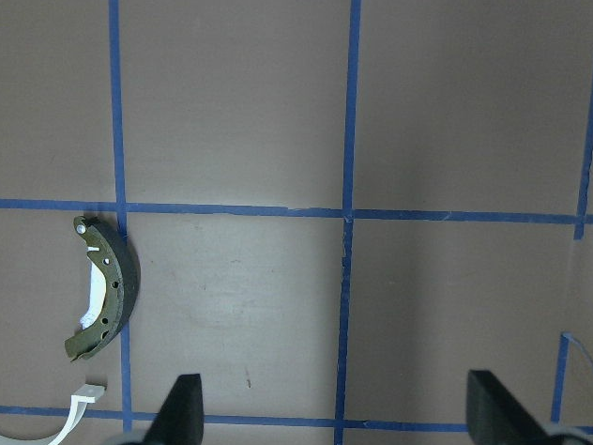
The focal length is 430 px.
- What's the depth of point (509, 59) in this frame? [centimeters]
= 42.7
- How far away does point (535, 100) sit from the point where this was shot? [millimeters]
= 432
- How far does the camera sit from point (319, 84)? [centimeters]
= 43.5
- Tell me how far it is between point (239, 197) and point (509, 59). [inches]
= 11.9
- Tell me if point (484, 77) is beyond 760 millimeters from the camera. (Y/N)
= N.
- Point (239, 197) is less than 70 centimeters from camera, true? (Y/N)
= Y.
